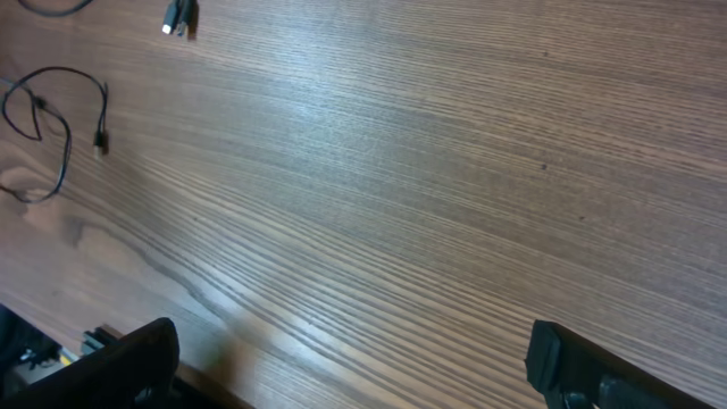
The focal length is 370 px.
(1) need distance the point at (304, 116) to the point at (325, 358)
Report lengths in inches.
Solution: about 9.1 inches
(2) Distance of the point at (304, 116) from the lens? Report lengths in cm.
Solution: about 34.9 centimetres
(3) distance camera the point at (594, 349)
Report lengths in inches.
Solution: about 3.0 inches
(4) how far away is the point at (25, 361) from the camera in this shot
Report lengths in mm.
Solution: about 1722 millimetres
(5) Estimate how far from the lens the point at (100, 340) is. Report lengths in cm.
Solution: about 45.0 centimetres
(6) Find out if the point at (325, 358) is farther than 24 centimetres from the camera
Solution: yes
